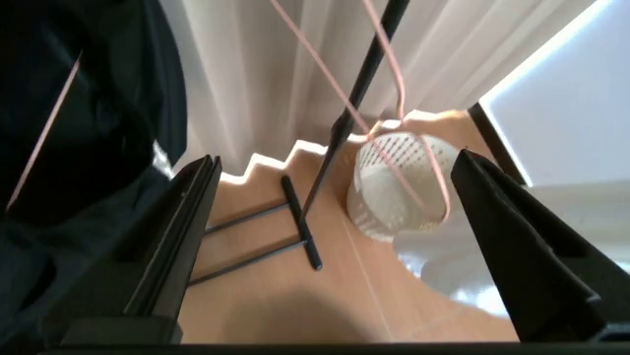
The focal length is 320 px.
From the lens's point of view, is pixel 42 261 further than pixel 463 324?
No

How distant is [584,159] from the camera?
1.187 meters

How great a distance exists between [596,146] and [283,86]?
44.43 inches

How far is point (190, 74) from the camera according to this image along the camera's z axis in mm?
683

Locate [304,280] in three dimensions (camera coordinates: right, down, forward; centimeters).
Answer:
(-2.6, 40.6, 125.1)

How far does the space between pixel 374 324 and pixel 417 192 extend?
56.3 cm

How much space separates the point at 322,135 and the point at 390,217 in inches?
17.45

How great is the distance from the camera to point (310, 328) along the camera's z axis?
3.911 feet

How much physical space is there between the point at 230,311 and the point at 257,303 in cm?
9.8

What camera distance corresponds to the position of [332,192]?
4.596 feet

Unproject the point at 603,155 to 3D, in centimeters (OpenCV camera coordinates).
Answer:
(102.5, -6.9, 112.3)

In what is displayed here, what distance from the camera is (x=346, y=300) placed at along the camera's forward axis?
1.246m

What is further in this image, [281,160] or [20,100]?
[281,160]

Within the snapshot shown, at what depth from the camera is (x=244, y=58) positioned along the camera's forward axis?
0.786m

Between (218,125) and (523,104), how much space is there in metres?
1.249

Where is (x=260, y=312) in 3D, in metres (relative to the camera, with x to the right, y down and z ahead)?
(-0.188, 0.504, 1.190)

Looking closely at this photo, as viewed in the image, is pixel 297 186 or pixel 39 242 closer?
pixel 39 242

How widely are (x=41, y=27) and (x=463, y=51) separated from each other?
3.686 feet

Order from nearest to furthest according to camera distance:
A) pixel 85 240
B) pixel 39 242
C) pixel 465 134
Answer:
pixel 39 242
pixel 85 240
pixel 465 134

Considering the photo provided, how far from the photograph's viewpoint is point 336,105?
112.2 centimetres

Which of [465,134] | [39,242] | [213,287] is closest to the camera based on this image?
[39,242]

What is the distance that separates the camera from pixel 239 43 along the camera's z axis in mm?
724

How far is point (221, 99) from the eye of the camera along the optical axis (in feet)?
2.612
